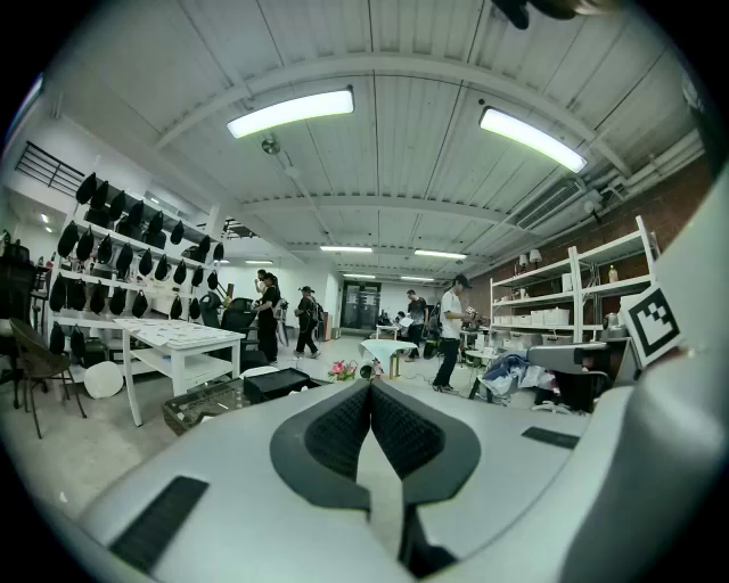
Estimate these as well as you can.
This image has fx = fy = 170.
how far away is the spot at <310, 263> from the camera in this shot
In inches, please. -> 209.0
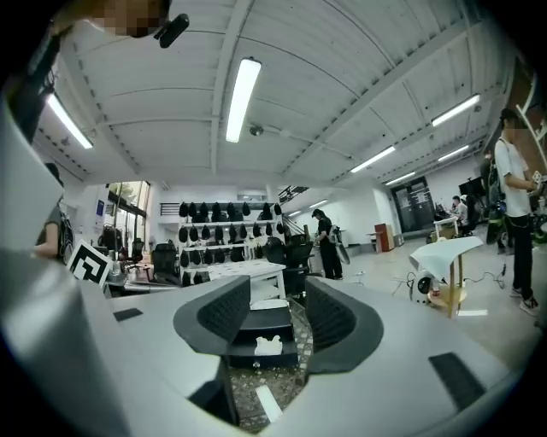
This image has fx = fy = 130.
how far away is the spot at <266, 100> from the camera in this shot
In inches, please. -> 59.2
